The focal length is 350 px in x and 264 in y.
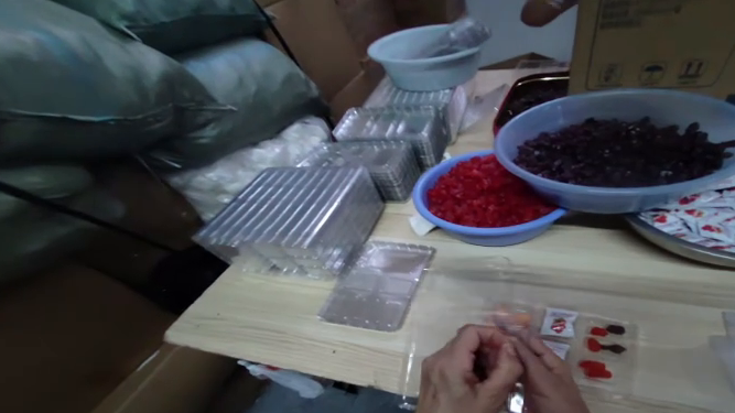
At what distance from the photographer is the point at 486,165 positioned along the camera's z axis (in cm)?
57.0

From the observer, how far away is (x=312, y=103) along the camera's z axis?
1162 mm

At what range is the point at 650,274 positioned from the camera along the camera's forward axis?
405 millimetres

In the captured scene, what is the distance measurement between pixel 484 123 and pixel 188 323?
777 millimetres

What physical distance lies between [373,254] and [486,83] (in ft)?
2.677

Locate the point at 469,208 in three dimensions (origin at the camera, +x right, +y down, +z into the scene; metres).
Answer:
(0.156, 0.002, 0.529)

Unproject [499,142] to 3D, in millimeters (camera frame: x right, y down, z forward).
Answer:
(185, -122, 490)

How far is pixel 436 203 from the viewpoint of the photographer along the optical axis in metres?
0.568

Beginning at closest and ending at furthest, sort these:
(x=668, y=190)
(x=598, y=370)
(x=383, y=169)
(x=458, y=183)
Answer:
1. (x=598, y=370)
2. (x=668, y=190)
3. (x=458, y=183)
4. (x=383, y=169)

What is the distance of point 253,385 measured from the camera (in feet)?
3.712

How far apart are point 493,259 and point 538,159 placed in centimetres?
20.9

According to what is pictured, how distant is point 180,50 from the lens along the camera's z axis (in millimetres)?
847

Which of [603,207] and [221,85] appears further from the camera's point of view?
[221,85]

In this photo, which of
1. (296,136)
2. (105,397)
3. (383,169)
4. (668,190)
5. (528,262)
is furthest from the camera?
(296,136)

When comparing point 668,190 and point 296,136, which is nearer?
point 668,190

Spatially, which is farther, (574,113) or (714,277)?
(574,113)

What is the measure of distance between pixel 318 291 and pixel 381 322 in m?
0.132

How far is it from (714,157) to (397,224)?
481mm

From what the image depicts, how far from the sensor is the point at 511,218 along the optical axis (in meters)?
0.493

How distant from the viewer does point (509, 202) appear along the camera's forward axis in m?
0.506

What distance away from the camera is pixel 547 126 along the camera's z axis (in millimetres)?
526

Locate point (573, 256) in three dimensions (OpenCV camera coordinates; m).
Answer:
(0.315, 0.097, 0.477)

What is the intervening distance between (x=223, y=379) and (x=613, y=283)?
110.7cm
